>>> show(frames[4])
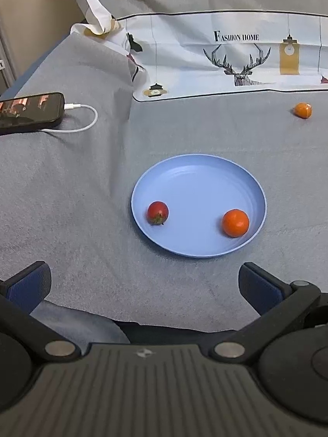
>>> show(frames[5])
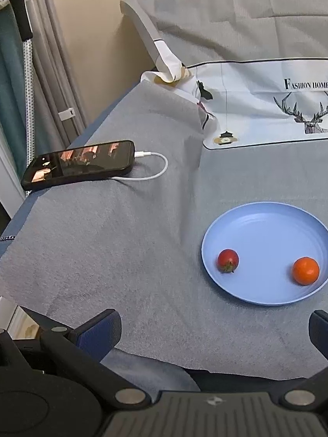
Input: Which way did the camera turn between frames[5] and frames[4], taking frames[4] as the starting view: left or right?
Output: left
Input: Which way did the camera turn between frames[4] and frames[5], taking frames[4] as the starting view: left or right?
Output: left
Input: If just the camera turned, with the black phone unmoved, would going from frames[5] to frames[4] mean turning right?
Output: yes
